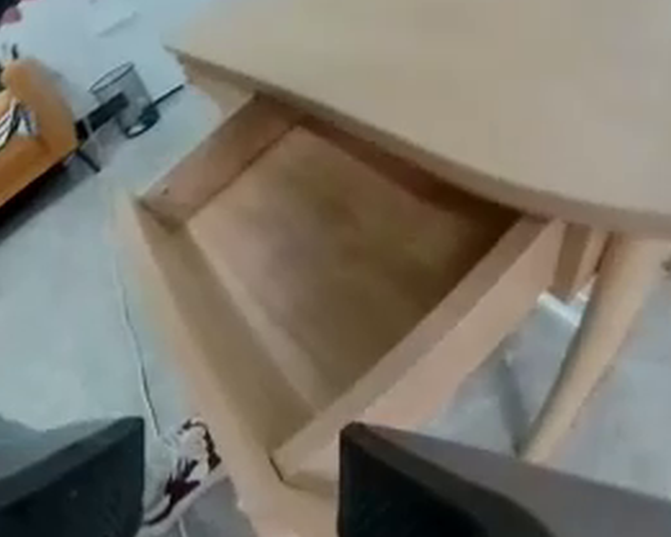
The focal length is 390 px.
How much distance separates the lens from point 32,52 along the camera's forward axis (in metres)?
1.310

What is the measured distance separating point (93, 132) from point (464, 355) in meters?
2.144

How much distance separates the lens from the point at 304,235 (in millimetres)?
337

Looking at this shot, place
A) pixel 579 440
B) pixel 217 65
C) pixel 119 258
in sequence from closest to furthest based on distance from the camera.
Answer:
pixel 217 65 < pixel 579 440 < pixel 119 258

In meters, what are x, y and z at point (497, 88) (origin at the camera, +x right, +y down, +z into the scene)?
(0.096, -0.100, 0.209)

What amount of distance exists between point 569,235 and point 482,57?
124 mm

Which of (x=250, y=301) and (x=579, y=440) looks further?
(x=579, y=440)

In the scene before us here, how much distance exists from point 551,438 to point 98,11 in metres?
1.999

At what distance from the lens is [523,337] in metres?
0.578

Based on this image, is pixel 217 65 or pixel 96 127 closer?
pixel 217 65

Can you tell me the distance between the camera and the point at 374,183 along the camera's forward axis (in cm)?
33.7

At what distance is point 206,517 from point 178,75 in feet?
6.127

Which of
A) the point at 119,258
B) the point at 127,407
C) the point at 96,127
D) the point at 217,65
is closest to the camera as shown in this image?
the point at 217,65

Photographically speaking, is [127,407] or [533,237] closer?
[533,237]

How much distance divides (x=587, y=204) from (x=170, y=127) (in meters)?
1.607

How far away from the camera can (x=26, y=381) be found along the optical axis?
2.388 ft

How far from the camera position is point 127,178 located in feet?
4.081

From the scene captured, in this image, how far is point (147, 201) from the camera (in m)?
0.375

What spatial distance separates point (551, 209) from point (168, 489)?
21.35 inches

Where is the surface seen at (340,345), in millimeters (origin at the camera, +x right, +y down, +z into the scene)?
(4, 54, 273)

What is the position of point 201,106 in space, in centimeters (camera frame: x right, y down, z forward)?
(-55.0, -69.2, 148.8)

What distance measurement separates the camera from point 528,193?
165mm

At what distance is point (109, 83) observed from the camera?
1.348 metres
